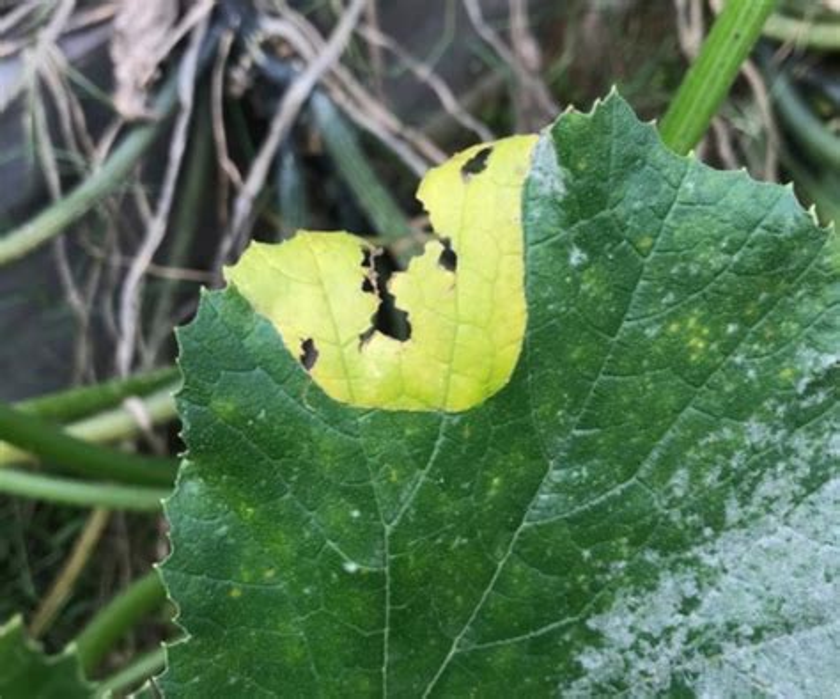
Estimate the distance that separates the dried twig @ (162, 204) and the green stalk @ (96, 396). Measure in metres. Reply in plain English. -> The dried twig @ (162, 204) and the green stalk @ (96, 396) sit about 0.062 metres from each other.
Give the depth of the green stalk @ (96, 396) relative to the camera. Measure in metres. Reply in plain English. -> The distance between the lens and the green stalk @ (96, 396) is 0.649 metres.
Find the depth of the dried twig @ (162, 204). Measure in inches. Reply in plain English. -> The dried twig @ (162, 204) lies at roughly 26.1 inches from the camera.
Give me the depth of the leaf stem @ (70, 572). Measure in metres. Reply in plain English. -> The leaf stem @ (70, 572) appears at a camera distance of 0.718 metres.
